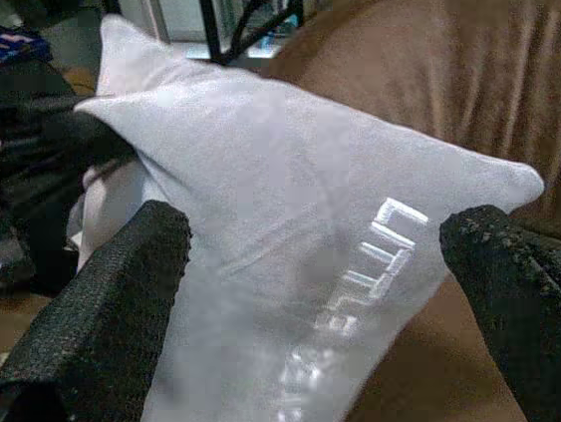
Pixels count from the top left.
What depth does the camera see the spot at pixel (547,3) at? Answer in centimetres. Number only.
54.4
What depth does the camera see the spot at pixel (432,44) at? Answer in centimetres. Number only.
57.1
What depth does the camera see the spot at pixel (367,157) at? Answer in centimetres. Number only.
21.3
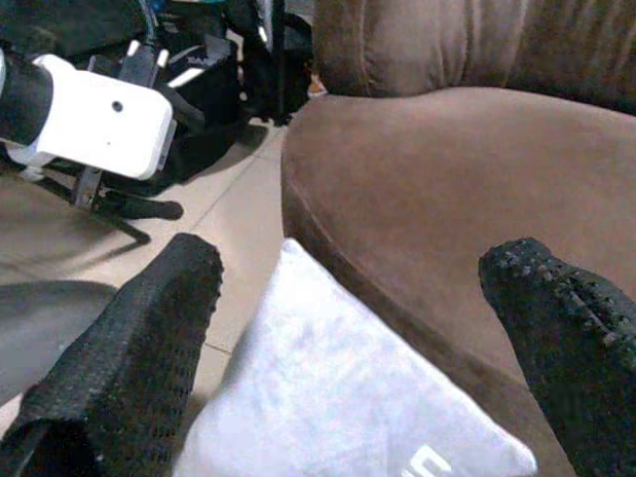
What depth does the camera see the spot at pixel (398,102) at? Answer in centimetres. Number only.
60.3
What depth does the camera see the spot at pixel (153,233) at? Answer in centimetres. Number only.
93.9
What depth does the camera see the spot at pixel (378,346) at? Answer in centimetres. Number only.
35.3
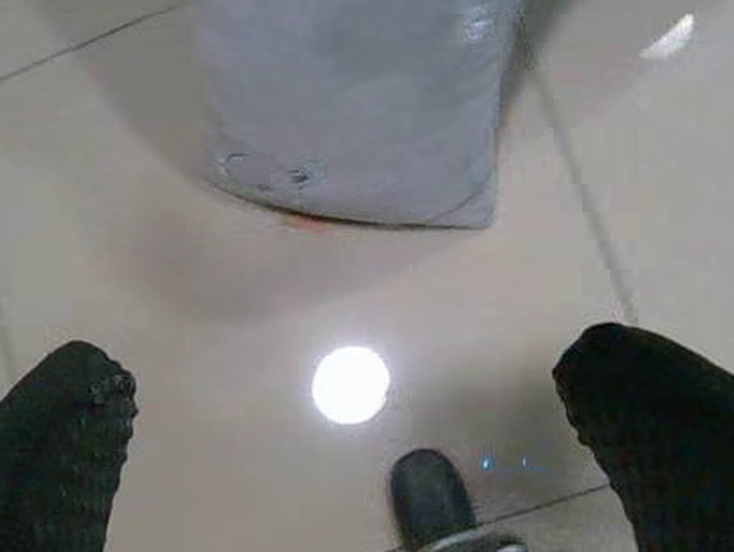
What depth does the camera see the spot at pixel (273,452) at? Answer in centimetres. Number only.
65.3
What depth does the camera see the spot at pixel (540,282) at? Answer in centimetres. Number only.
65.8
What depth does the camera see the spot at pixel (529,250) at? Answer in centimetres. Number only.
66.3
